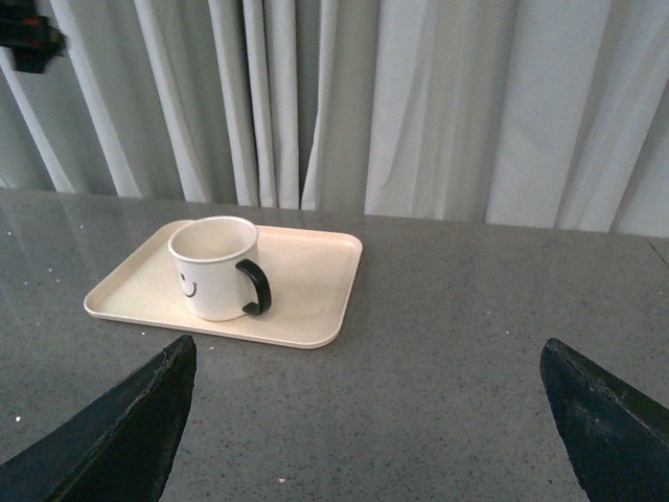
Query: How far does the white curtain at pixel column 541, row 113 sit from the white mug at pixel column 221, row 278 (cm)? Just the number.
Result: 44.7
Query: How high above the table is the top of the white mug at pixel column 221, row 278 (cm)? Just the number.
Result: 9.0
